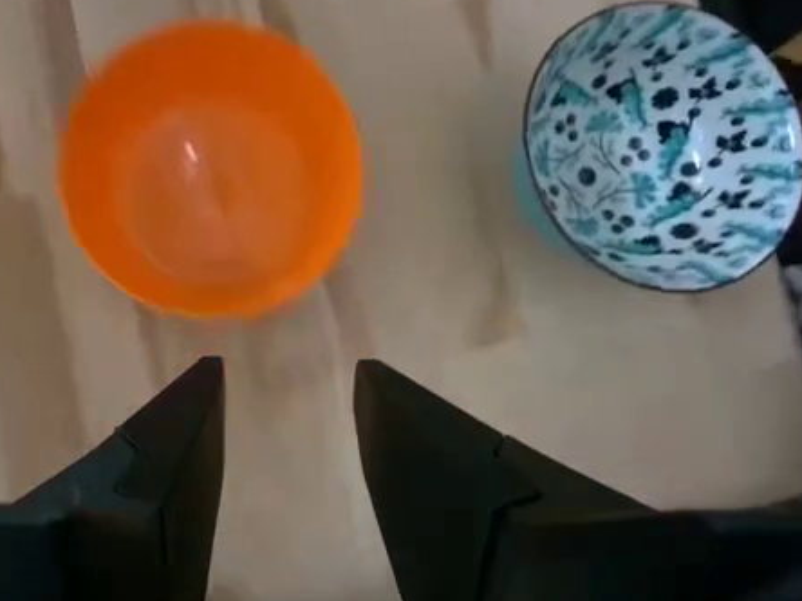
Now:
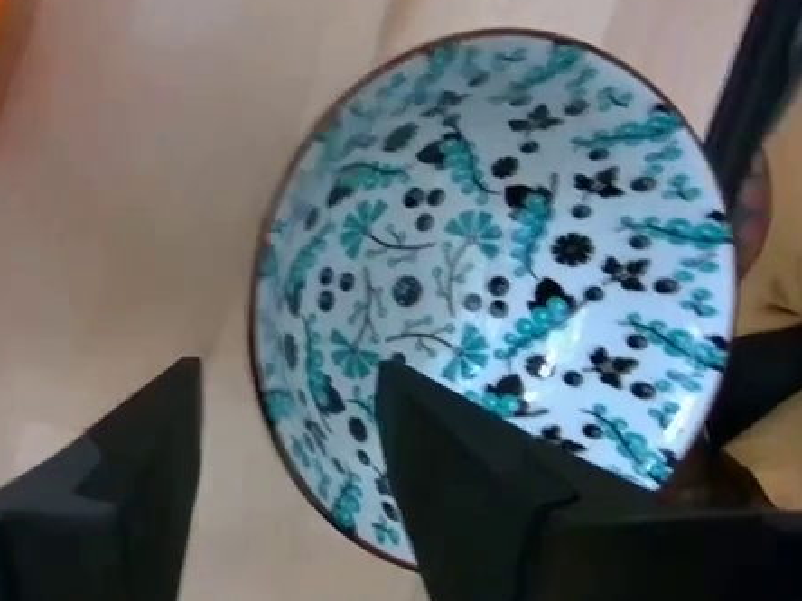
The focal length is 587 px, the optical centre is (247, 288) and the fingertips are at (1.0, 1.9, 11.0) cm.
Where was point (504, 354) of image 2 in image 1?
[664, 175]
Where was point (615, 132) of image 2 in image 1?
[651, 31]
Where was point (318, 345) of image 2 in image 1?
[565, 227]
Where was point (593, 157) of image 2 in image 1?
[647, 48]
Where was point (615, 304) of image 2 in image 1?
[710, 109]
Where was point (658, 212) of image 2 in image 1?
[701, 52]
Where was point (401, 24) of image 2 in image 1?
[486, 49]
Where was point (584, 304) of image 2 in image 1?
[692, 120]
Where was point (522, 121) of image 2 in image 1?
[598, 55]
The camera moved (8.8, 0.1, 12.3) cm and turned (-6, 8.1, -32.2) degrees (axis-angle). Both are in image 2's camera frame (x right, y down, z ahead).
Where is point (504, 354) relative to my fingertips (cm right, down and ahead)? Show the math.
Same point in image 1: (664, 175)
Lens distortion: too large to triangulate
Depth ~ 16.7 cm
Right of the camera = (x - centre x) * depth / focal length = (504 - 247) * 16.7 / 587 = 7.3 cm
Down from the camera = (y - centre y) * depth / focal length = (354 - 288) * 16.7 / 587 = 1.9 cm
Offset = (right, down, depth) - fingertips = (7.3, 1.9, 16.7) - (1.0, 1.9, 11.0) = (6.3, 0.0, 5.7) cm
Would closing now pinch that exact spot? no
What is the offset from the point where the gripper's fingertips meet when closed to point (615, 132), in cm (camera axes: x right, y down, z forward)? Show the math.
Same point in image 1: (651, 31)
Lens distortion: small
Corrected for the turn = (651, 31) rotated by (6, -8.1, 32.2) degrees = (635, 208)
Shift in y = 208 - 132 = 76 px
Pixels from centre = 208 - 288 = -80 px
Depth = (focal length * move down - pixels from centre * move ahead) / shift = (587 * 0.1 - (-80) * 12.3) / 76 = (58.7 - (-984)) / 76 = 1042.7 / 76 = 13.7 cm
Right of the camera = (x - centre x) * depth / focal length = (615 - 247) * 13.7 / 587 = 8.6 cm
Down from the camera = (y - centre y) * depth / focal length = (132 - 288) * 13.7 / 587 = -3.6 cm
Offset = (right, down, depth) - fingertips = (8.6, -3.6, 13.7) - (1.0, 1.9, 11.0) = (7.6, -5.5, 2.7) cm
Would closing now pinch that exact spot? no
